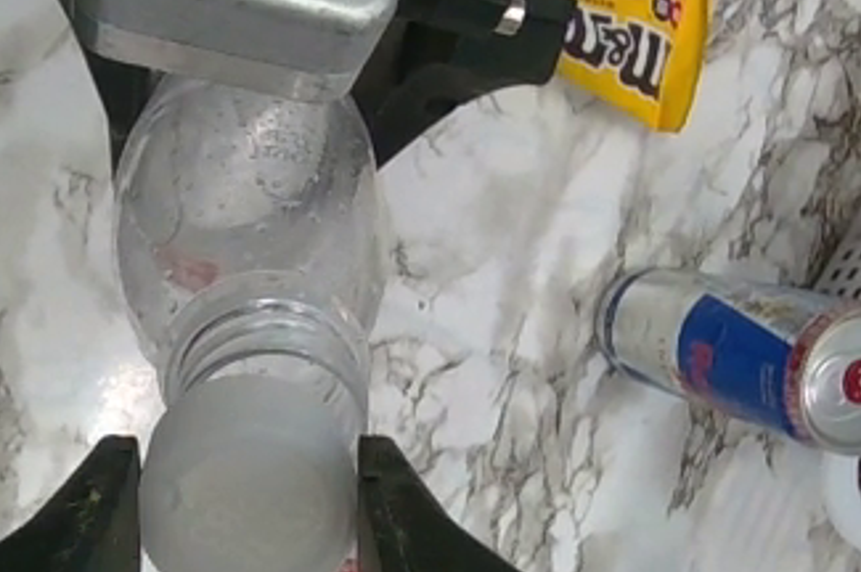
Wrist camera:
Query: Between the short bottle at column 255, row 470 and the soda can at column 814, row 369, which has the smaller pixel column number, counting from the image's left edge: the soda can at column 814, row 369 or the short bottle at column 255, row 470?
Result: The short bottle.
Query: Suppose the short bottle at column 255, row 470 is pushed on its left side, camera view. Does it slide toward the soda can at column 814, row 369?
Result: Yes.
